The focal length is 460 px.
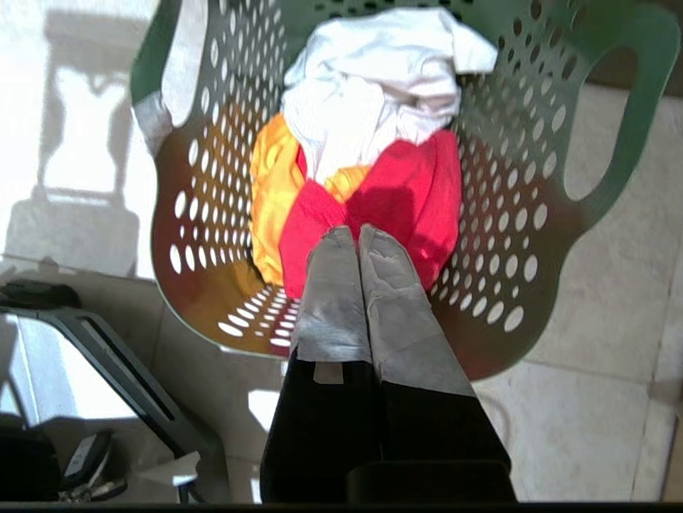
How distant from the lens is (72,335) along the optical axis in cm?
36.1

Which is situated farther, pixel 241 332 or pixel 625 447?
pixel 625 447

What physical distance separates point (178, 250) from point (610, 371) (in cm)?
59.4

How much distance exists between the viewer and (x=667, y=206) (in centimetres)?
65.8

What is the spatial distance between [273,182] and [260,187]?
2.0cm

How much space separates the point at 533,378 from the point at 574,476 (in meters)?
0.144

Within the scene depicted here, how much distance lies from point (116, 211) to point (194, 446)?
0.353 meters

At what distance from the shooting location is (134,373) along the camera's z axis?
0.411 m

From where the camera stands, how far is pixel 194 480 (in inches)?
15.11

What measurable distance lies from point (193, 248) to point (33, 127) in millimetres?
412

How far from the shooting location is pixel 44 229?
0.604 m

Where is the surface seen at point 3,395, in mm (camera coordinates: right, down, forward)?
(-273, 112, 353)

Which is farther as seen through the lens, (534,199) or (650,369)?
(650,369)

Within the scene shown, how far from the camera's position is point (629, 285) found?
25.57 inches

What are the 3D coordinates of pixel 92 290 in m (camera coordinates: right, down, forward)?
(-0.338, 0.046, 0.605)

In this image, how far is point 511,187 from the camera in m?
0.427

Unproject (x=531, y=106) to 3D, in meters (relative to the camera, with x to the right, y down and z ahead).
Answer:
(0.167, -0.133, 0.414)

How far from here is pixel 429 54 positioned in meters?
0.502

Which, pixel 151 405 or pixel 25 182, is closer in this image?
pixel 151 405

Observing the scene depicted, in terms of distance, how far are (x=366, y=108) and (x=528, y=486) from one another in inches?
21.36

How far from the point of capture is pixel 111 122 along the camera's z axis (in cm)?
61.2
